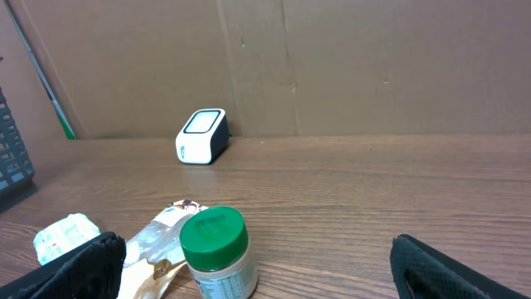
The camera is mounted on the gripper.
How far forward, along the gripper's axis, is the jar from the tips of the jaws?
[1] 12.5 cm
[2] 7.2 cm
Answer: [1]
What's the horizontal offset of the jar from the tool tip in this view?
[1] 4.7 cm to the right
[2] 4.7 cm to the left
Answer: [2]
